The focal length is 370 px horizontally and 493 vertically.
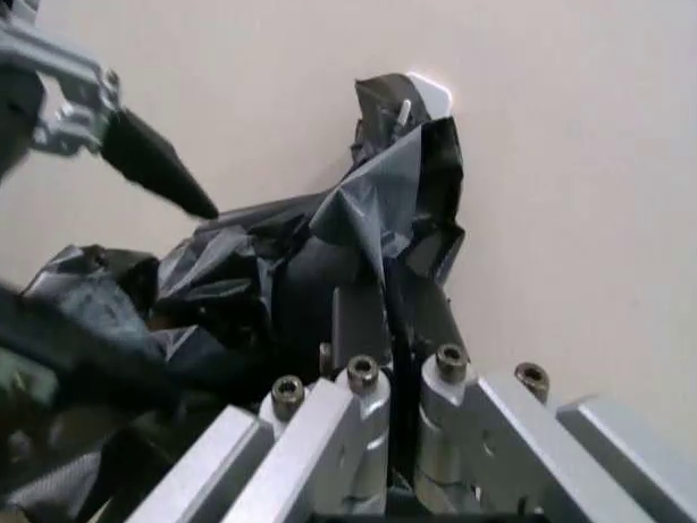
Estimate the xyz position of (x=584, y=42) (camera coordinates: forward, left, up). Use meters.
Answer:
(0.296, -0.186, 0.130)

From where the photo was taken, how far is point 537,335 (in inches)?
11.80

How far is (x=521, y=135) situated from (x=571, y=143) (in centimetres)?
3.7

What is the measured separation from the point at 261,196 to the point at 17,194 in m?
0.486

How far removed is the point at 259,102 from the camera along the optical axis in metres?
0.420

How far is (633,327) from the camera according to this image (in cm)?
27.5

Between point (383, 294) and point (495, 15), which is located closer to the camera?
point (383, 294)

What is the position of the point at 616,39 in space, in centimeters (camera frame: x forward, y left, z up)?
(28.8, -20.5, 12.8)

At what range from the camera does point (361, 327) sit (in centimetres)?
10.4

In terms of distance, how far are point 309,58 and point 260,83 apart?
0.064m

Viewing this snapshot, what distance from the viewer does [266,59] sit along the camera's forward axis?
1.376ft

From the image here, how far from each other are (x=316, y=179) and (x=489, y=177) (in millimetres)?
169

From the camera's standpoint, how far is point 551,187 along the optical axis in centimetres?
30.1

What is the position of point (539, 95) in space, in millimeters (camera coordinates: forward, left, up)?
(307, -157, 102)

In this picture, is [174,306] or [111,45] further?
[111,45]

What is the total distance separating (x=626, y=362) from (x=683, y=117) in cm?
13.8

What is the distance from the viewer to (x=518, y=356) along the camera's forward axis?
11.98 inches

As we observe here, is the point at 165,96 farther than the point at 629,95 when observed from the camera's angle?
Yes

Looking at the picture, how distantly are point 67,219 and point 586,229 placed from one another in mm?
674

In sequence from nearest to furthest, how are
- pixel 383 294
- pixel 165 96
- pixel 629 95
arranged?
pixel 383 294, pixel 629 95, pixel 165 96

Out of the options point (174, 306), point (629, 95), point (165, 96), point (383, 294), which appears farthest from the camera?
point (165, 96)

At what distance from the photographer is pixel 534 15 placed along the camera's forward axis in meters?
0.312

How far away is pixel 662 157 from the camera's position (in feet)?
0.898
